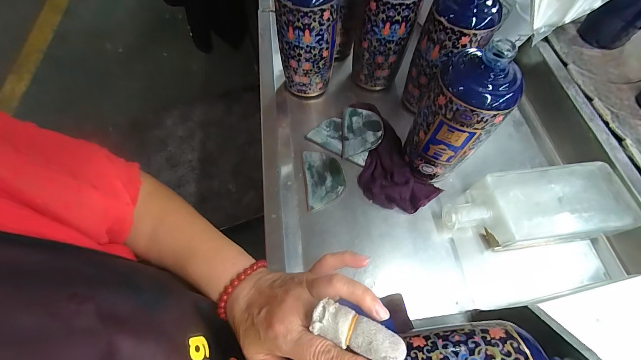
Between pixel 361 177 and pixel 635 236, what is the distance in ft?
1.119

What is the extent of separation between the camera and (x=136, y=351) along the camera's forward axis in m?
0.184

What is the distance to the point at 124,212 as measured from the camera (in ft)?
0.908

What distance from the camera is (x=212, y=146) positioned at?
3.803 feet

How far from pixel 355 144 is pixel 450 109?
15.5cm

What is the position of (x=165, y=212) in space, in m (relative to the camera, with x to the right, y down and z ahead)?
(-0.168, 0.035, 0.313)

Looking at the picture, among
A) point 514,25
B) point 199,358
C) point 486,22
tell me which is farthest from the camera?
point 514,25

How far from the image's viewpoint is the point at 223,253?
0.957 ft

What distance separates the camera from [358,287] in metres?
0.229

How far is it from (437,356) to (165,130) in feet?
4.037

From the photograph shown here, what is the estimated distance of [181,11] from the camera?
5.304 feet

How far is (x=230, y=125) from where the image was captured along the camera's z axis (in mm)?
1168

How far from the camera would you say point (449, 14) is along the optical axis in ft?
1.140

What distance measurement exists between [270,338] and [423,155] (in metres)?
0.267

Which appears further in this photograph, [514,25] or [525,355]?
[514,25]

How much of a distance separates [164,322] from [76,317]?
2.19 inches

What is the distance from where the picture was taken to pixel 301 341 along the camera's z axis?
0.216 metres

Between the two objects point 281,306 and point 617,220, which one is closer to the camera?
point 281,306

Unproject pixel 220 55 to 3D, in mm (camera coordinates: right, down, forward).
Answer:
(-499, -620, 1437)

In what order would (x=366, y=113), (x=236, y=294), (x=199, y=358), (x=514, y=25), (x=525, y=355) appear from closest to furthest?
(x=525, y=355) → (x=199, y=358) → (x=236, y=294) → (x=366, y=113) → (x=514, y=25)

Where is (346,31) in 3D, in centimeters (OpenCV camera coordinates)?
(4.3, -24.3, 47.0)

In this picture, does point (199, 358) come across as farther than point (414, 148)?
No

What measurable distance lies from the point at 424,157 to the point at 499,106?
104mm
